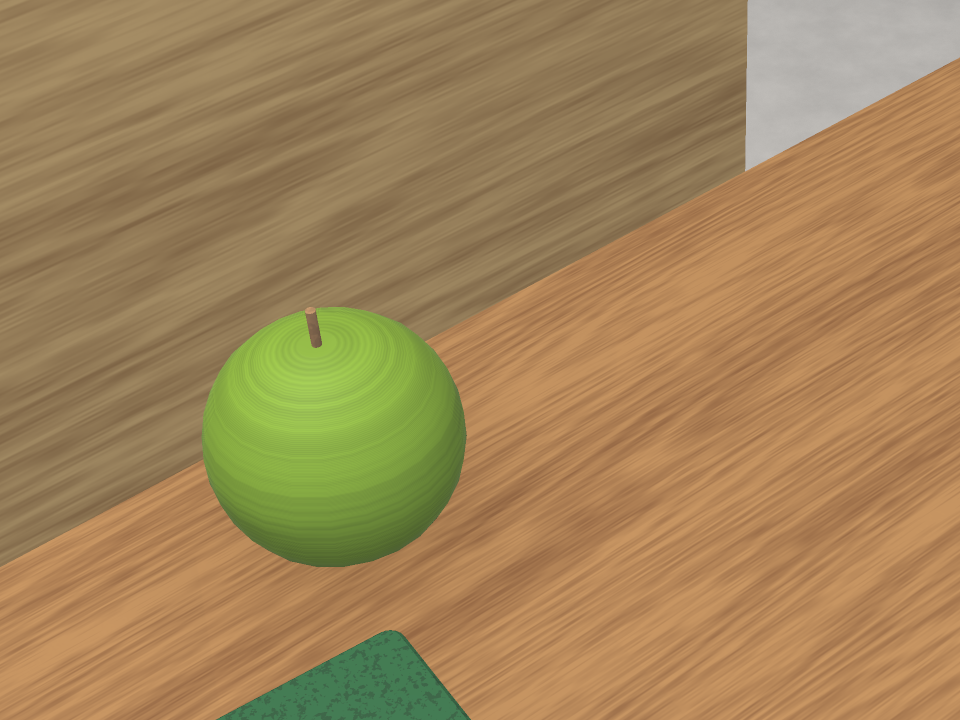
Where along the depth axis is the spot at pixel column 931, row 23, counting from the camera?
Around 182.0 centimetres.
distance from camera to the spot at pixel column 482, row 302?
About 94.7 centimetres from the camera.
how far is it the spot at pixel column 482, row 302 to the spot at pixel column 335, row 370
Around 55.2 centimetres.
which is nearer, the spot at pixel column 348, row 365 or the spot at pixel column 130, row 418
Pretty sure it's the spot at pixel column 348, row 365.
